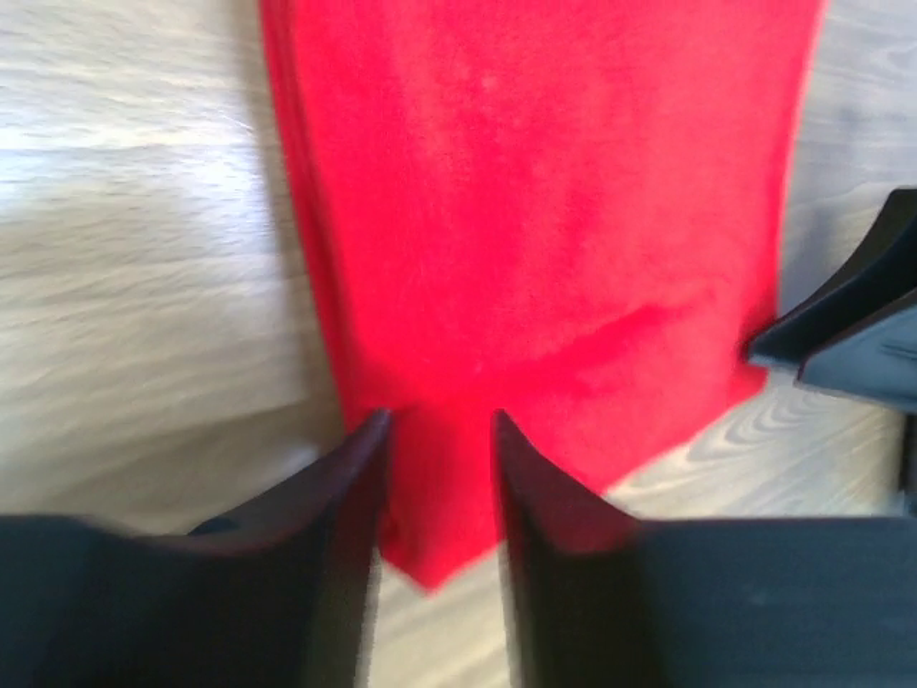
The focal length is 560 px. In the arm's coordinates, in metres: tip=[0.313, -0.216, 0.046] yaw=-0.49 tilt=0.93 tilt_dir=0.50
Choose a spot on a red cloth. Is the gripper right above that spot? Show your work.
Red cloth: at (539, 185)
Going straight down, the gripper lands at: (394, 404)
Offset right in the image ≈ 0.056 m
Offset up in the image ≈ 0.067 m
Image right, in the arm's axes = (cos(yaw), sin(yaw)) = (cos(-0.49), sin(-0.49)) = (0.882, -0.471)
Image up, in the arm's axes = (-sin(yaw), cos(yaw)) = (0.471, 0.882)
Move = offset right * image right + offset up * image up = 0.056 * (0.882, -0.471) + 0.067 * (0.471, 0.882) = (0.081, 0.033) m
Target = tip + move = (0.313, -0.216) + (0.081, 0.033) = (0.394, -0.183) m
Distance to move = sqrt(0.081^2 + 0.033^2) = 0.087 m
Lined up (within 0.02 m)? 0.087 >= 0.02, so no
